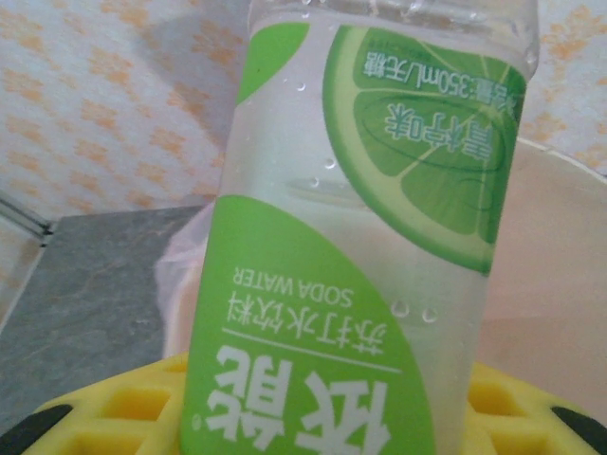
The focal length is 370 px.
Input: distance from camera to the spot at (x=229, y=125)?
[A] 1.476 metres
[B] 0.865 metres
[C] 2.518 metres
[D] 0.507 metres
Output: [D] 0.507 metres
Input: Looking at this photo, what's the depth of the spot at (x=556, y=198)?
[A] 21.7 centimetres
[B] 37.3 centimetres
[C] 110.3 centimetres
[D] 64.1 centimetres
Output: [A] 21.7 centimetres
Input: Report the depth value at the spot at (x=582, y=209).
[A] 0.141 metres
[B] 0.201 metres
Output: [B] 0.201 metres
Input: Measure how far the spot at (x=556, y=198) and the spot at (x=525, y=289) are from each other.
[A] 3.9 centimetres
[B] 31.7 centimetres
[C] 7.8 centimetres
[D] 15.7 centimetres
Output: [C] 7.8 centimetres
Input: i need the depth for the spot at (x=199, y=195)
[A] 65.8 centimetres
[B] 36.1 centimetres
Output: [A] 65.8 centimetres
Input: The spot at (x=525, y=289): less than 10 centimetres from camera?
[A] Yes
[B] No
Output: [B] No
